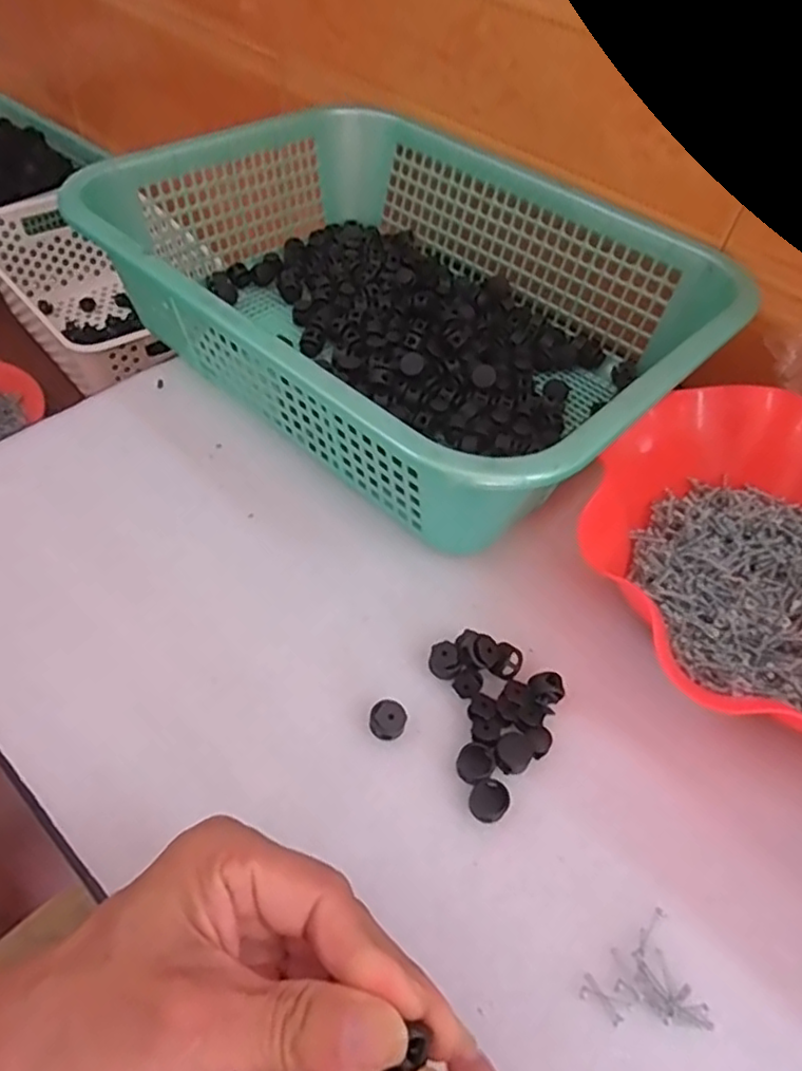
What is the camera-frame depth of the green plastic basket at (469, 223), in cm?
45.4
